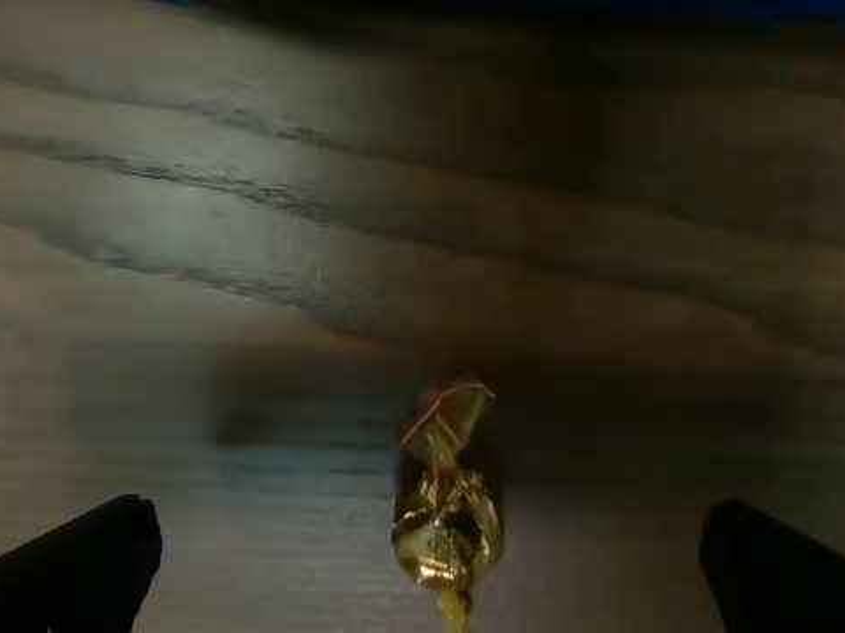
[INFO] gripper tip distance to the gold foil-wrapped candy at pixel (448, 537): 1.3 centimetres
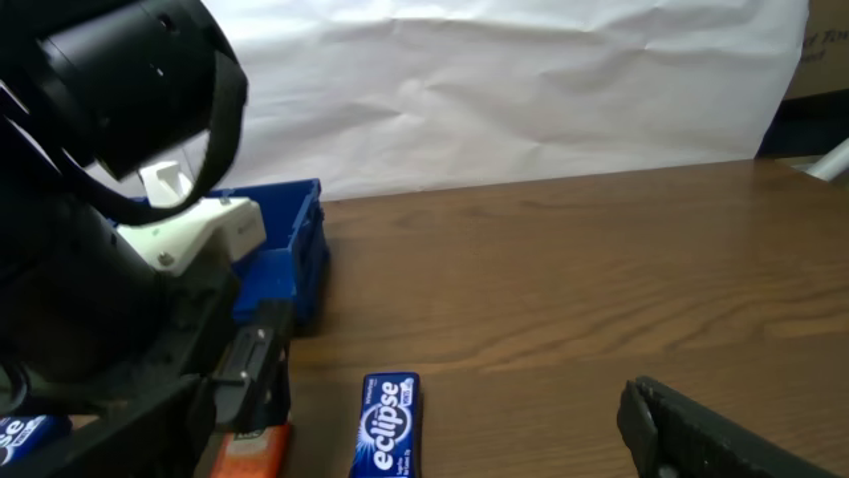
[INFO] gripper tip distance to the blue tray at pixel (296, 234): 29.2 centimetres
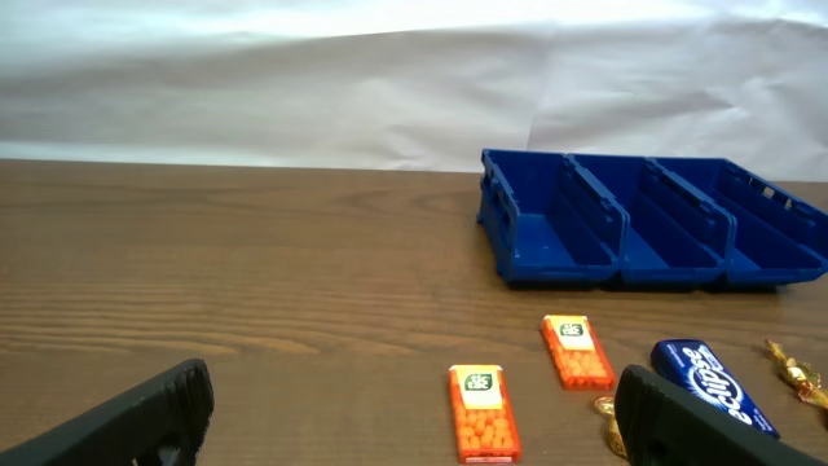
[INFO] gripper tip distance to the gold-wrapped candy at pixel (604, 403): 25.3 centimetres
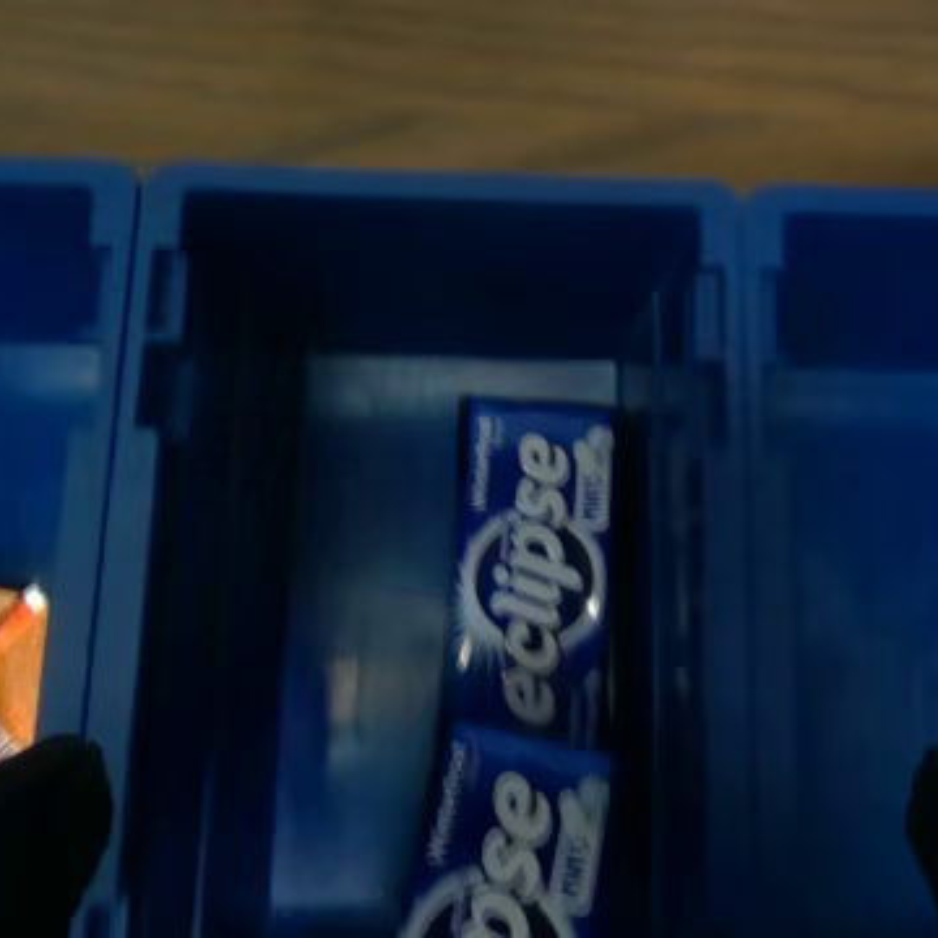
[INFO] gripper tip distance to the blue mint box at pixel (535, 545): 8.9 centimetres
